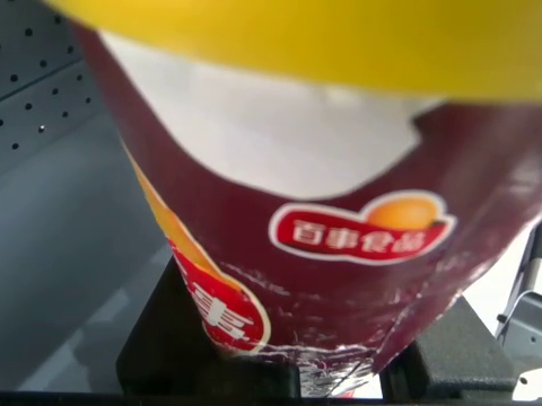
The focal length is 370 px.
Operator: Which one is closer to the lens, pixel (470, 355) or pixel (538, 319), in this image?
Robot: pixel (470, 355)
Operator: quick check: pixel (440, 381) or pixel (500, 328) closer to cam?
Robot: pixel (440, 381)
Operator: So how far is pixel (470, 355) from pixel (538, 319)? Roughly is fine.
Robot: 44 cm
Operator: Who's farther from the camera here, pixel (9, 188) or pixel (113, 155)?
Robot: pixel (113, 155)
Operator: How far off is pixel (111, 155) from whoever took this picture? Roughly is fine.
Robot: 28 cm
